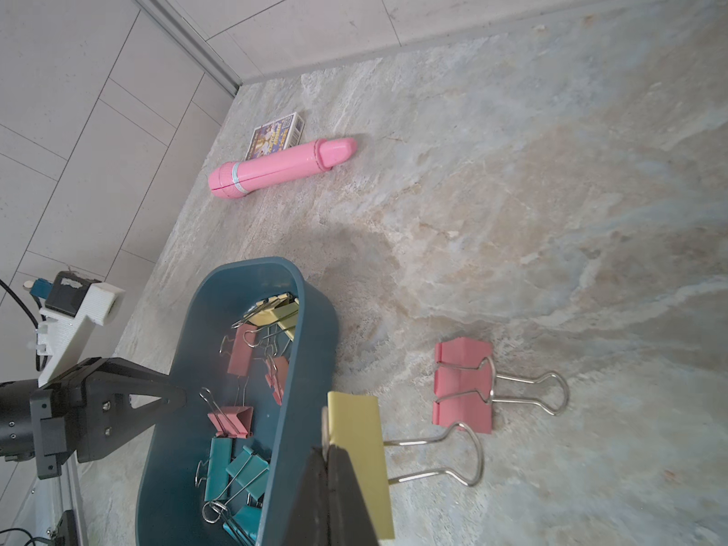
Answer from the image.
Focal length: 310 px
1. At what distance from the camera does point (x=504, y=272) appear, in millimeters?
About 218 mm from the camera.
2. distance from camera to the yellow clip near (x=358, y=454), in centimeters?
That's 8.7 cm.
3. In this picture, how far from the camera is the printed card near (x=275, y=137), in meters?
Looks like 0.401 m.
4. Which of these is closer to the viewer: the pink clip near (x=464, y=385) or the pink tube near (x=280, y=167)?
Closer: the pink clip
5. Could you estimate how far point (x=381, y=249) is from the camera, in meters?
Looks like 0.277 m.
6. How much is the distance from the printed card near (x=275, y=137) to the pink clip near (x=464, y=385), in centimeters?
Roughly 36.0 cm in a straight line.
